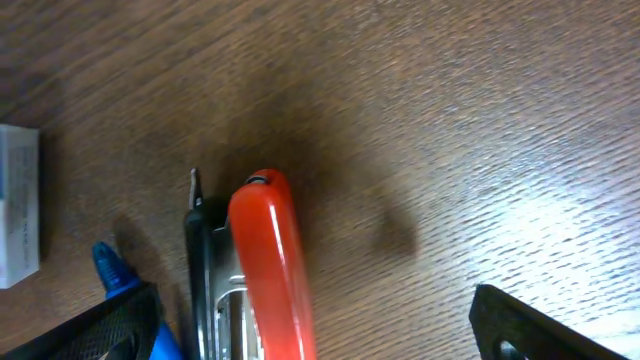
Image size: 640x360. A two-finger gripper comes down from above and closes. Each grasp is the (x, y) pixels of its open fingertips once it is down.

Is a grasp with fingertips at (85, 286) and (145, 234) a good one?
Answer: Yes

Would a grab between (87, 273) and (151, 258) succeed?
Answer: Yes

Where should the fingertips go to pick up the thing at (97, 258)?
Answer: [[82, 278], [147, 242]]

